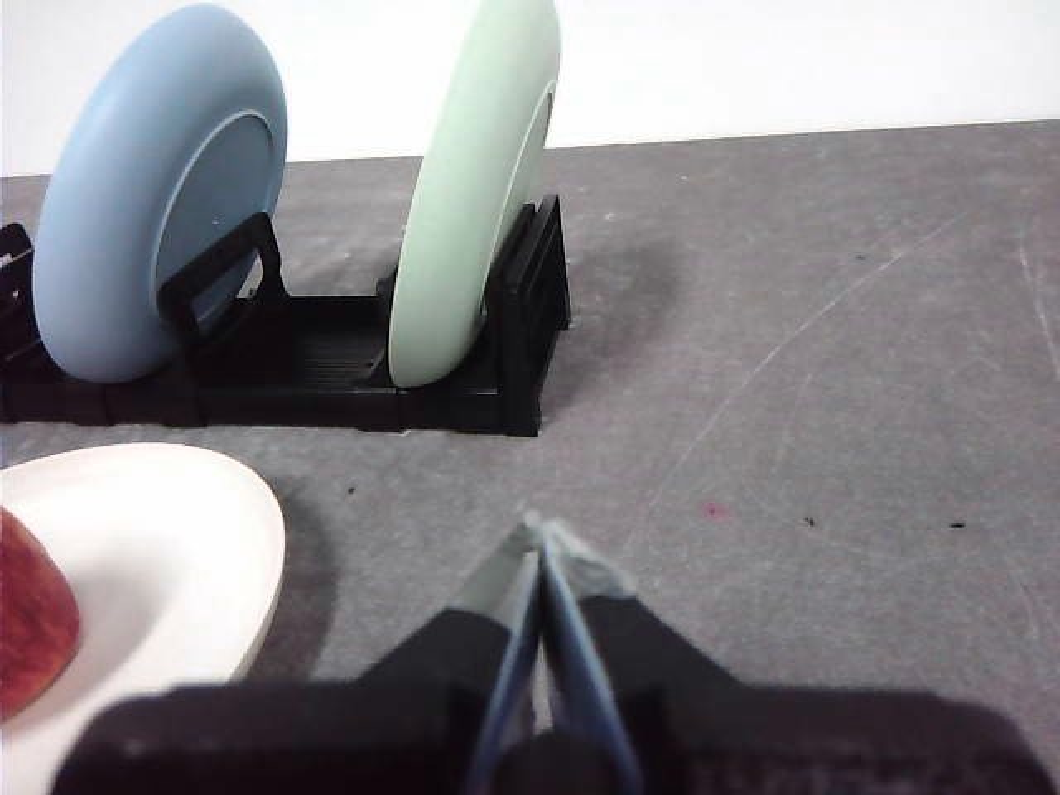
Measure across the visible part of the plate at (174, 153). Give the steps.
Real span ≈ 17.9 cm
Opposite edges: (47, 350), (259, 39)
Apparent span = sqrt((259 - 47)^2 + (350 - 39)^2) = 376 px
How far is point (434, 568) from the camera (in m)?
0.294
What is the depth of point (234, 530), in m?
0.301
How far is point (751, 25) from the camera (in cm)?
66.2
